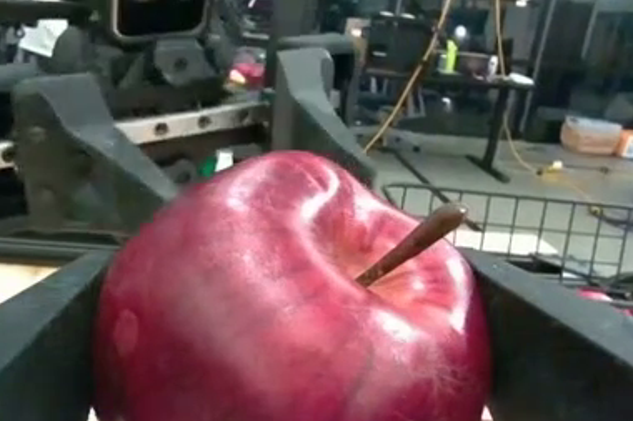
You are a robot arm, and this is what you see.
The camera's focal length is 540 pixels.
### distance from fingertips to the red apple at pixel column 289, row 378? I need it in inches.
Close to 1.8 in.

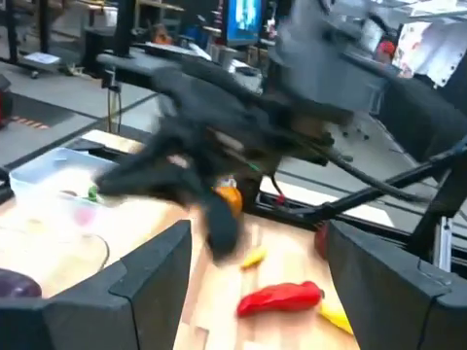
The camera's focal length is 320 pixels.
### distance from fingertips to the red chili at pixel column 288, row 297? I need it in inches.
Close to 13.8 in.

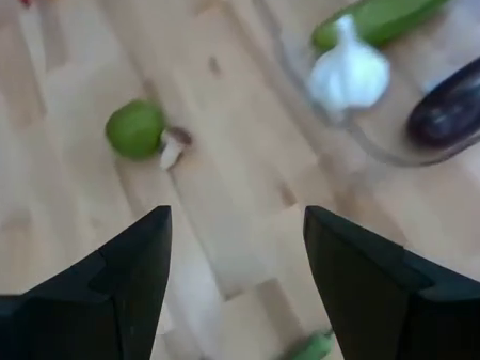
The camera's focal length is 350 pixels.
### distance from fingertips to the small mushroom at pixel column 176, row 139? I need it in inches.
Close to 7.7 in.

